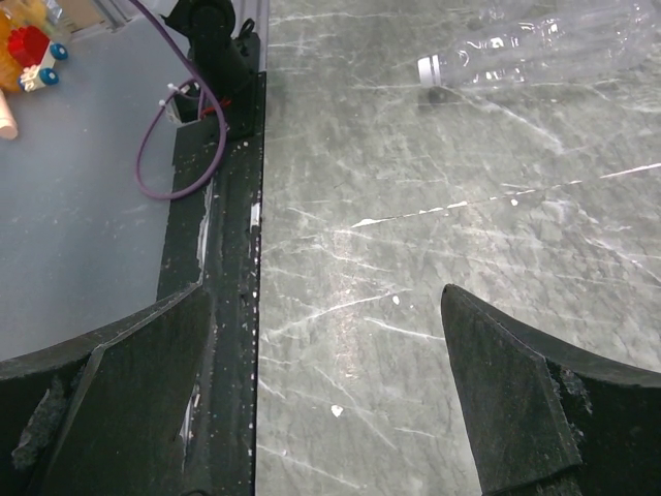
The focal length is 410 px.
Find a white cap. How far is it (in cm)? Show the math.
Position in the image: (428, 66)
Opposite edges: (428, 56), (431, 87)
Apparent size = sqrt((431 - 428)**2 + (87 - 56)**2) = 31 px
Real size ~ 3.1 cm
Depth = focal length * real size / apparent size = 410 * 3.1 / 31 = 41.0 cm
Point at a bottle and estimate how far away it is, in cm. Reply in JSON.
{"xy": [565, 45], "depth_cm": 43.6}
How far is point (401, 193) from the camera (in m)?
0.41
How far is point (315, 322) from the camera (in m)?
0.38
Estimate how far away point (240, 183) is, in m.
0.48
